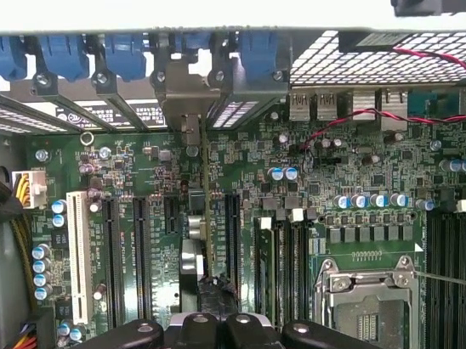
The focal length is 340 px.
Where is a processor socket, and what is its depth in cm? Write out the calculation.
Location: (368, 305)
Edges: (314, 308), (418, 308)
Apparent size = 418 - 314 = 104 px
Physical size ≈ 7.7 cm
Distance = focal length × physical size / apparent size = 340 × 7.7 / 104 = 25.2 cm
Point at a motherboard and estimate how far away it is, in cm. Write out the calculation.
Location: (310, 230)
Edges: (33, 215), (431, 233)
Apparent size = √((431 - 33)² + (233 - 215)²) = 398 px
Physical size ≈ 27.7 cm
Distance = focal length × physical size / apparent size = 340 × 27.7 / 398 = 23.7 cm
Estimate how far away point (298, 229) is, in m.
0.227
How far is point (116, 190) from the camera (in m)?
0.225
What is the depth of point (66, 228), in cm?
22.2
